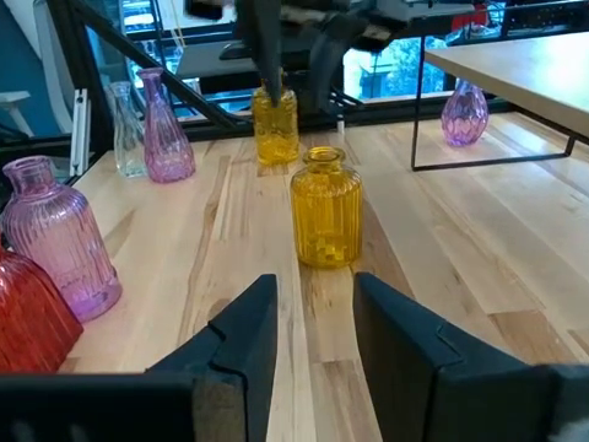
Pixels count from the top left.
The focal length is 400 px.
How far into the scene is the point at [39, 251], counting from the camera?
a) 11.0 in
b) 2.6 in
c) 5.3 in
a
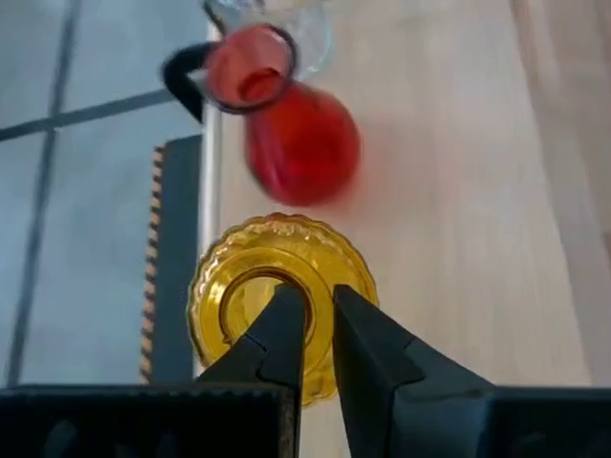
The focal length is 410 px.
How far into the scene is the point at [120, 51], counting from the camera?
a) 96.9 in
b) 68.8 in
b
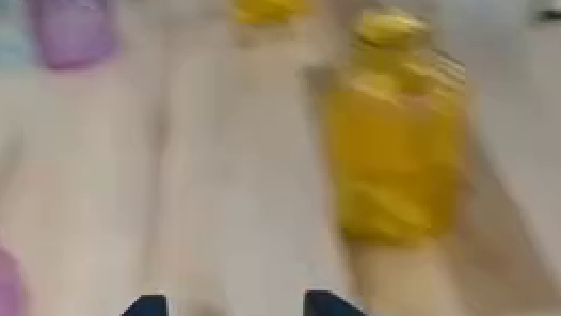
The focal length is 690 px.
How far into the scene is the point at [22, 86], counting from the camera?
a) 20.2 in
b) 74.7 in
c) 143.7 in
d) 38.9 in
a
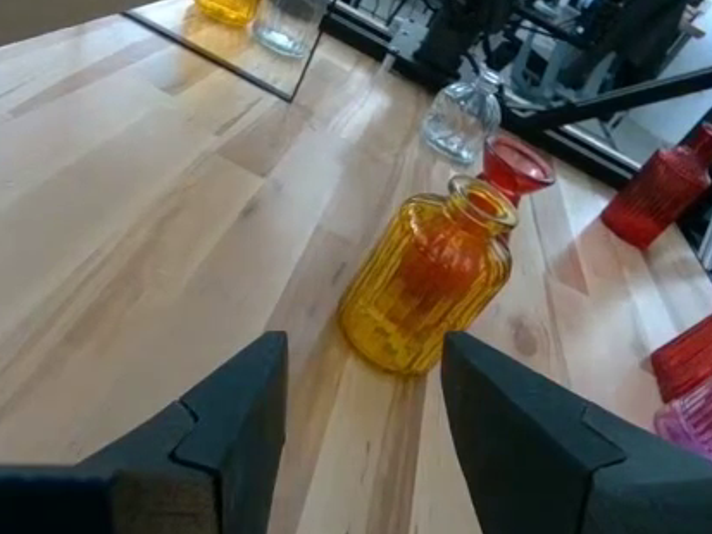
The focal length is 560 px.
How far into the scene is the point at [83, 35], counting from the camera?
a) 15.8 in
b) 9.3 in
a
